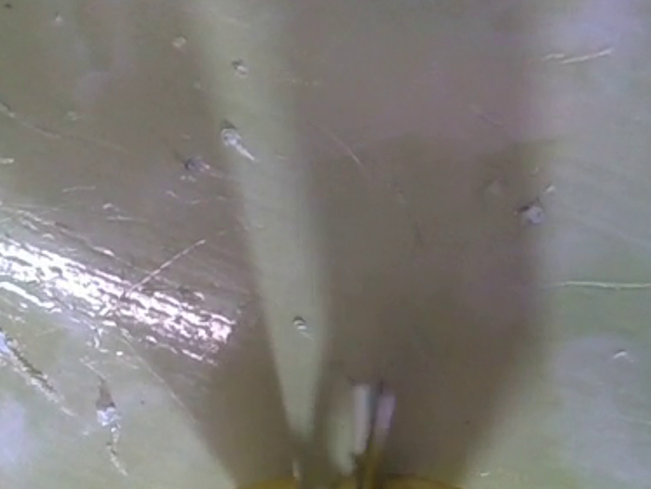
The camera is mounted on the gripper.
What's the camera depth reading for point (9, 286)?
93 millimeters.
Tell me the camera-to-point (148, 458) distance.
It's 95 millimeters away.
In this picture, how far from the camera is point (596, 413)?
It's about 84 millimeters away.
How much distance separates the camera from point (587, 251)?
Roughly 80 millimeters from the viewpoint.
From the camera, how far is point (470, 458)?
Looks like 87 millimeters.
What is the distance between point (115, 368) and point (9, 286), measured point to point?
Estimated: 18 millimeters.
